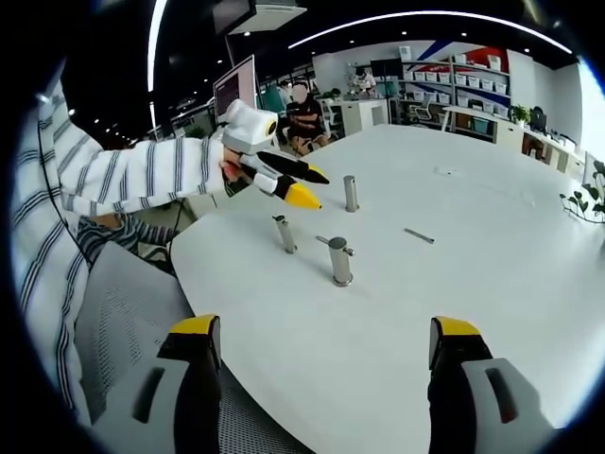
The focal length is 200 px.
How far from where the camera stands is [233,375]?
0.171 m

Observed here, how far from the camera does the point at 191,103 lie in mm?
3561

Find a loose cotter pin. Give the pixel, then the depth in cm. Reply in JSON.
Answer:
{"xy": [418, 235], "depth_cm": 28.3}

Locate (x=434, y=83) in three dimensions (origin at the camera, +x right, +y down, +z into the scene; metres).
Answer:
(2.784, -3.489, 3.107)

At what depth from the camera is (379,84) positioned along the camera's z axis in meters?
3.185

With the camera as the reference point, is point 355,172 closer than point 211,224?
No

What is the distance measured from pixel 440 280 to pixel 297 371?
0.658 feet

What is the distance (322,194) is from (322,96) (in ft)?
14.250

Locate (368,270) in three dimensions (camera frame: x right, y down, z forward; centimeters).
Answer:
(6.9, 5.0, 25.5)

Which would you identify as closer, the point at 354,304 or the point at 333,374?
the point at 333,374

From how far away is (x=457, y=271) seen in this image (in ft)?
0.712

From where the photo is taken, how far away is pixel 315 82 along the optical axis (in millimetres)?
4697

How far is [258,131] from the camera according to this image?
0.811 feet

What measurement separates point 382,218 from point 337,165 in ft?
0.954

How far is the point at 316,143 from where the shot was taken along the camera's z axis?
2.201 metres

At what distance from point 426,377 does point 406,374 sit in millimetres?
23

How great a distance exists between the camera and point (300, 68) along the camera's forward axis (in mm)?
4472

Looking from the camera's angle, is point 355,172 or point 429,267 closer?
point 429,267
